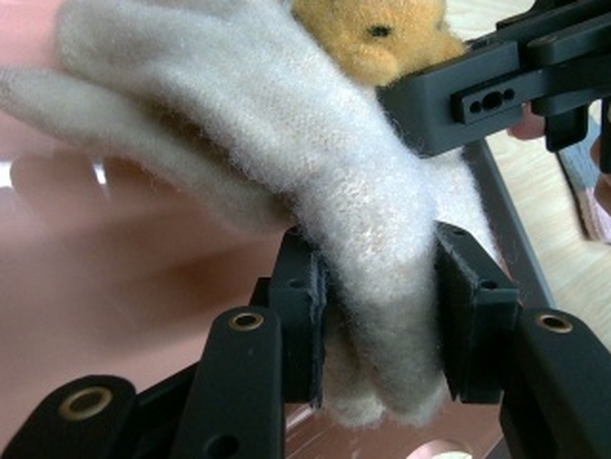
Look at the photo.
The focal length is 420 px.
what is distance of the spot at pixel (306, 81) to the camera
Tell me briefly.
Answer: The spot at pixel (306, 81) has a depth from the camera of 10.4 centimeters.
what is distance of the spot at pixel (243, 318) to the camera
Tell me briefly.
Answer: The spot at pixel (243, 318) has a depth from the camera of 7.1 centimeters.
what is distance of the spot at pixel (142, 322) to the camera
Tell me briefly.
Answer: The spot at pixel (142, 322) has a depth from the camera of 16.7 centimeters.
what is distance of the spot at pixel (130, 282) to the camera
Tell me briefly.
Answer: The spot at pixel (130, 282) has a depth from the camera of 16.9 centimeters.
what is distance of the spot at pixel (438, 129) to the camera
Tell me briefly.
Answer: The spot at pixel (438, 129) has a depth from the camera of 11.5 centimeters.
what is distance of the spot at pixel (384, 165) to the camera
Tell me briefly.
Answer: The spot at pixel (384, 165) has a depth from the camera of 8.6 centimeters.
